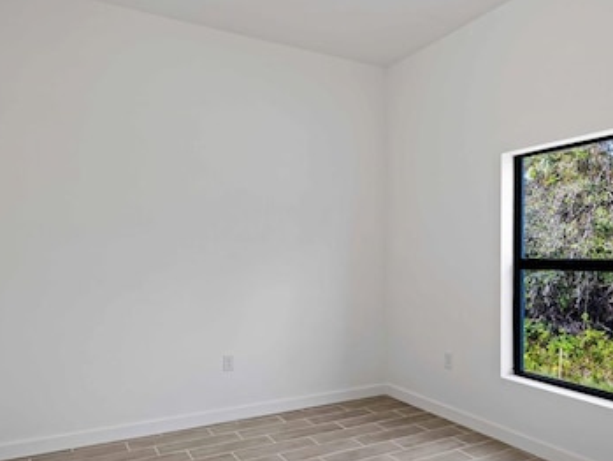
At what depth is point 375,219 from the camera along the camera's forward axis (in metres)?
4.54

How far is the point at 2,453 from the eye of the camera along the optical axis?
10.7ft

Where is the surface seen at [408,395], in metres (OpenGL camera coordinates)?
(0.81, -1.29, -4.20)

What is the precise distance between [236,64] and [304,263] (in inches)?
59.9

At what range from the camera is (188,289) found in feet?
12.5

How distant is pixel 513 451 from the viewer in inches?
122

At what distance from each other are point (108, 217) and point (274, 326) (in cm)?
136

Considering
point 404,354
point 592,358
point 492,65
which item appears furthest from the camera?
point 404,354

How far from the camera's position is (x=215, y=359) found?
3.85 meters

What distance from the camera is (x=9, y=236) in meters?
3.36

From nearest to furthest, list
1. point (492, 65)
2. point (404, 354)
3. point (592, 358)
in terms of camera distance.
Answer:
point (592, 358)
point (492, 65)
point (404, 354)

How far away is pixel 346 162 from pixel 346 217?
1.44 feet

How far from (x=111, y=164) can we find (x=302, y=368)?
1.96 m

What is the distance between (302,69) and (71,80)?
1.62 metres

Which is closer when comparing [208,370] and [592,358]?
[592,358]

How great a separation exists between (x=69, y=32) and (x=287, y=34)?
4.58 feet

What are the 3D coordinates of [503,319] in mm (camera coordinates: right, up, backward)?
(1241, -559, -3328)

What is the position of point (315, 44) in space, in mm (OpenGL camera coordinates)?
(83, 1385, -4204)

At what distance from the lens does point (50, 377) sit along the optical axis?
3414 millimetres

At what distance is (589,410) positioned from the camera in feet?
8.96

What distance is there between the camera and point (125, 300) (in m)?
3.62

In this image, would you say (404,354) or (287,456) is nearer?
(287,456)
